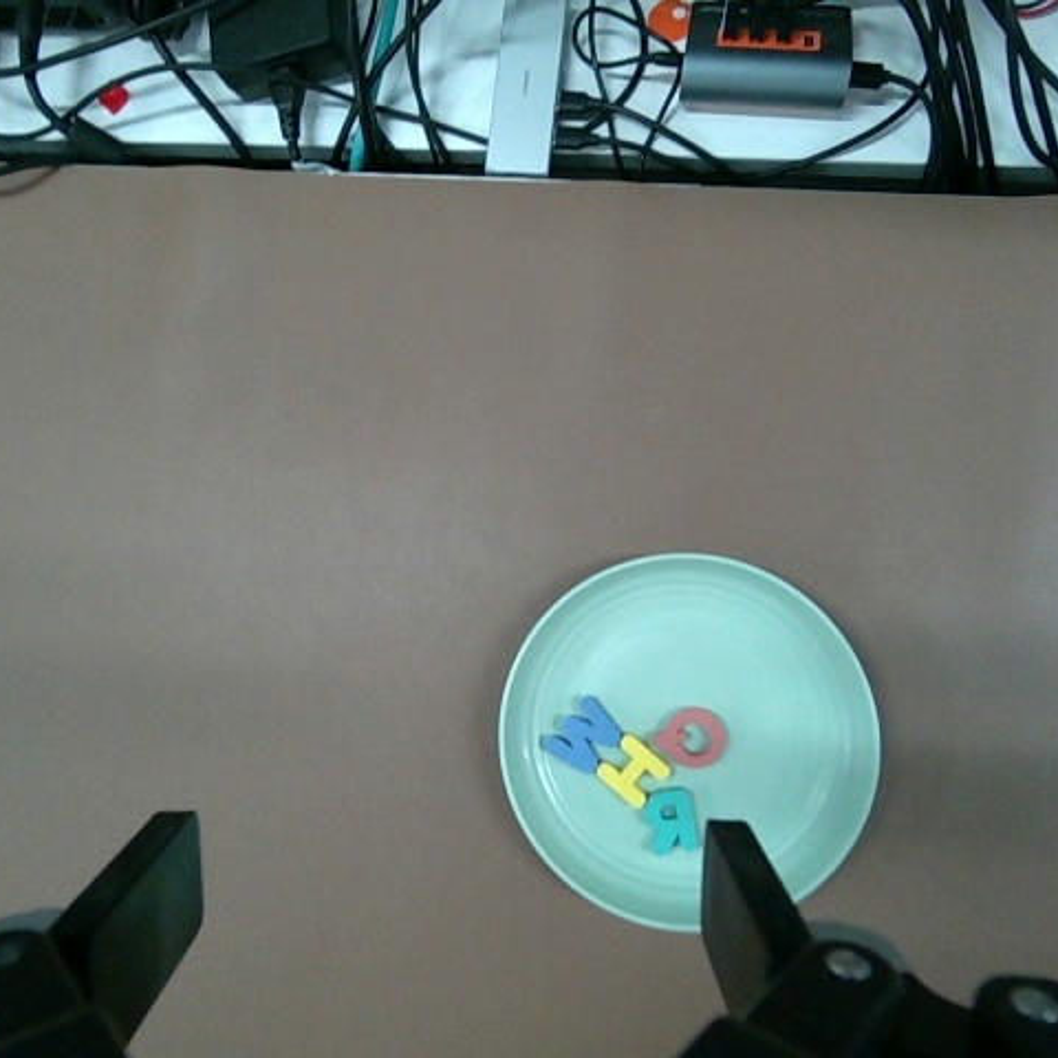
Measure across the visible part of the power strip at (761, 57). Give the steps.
True size ≈ 9.2 cm
Endpoints: (684, 54), (851, 62)
Size in the image = √((851 - 684)² + (62 - 54)²) = 167 px
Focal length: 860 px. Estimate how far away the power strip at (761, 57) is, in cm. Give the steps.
Distance = focal length · true size / size in the image = 860 · 9.2 / 167 = 47.4 cm
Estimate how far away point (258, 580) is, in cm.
52.1
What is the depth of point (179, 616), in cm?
52.7
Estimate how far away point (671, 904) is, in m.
0.458
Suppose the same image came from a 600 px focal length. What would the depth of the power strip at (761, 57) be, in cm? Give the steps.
Distance = focal length · true size / size in the image = 600 · 9.2 / 167 = 33.1 cm
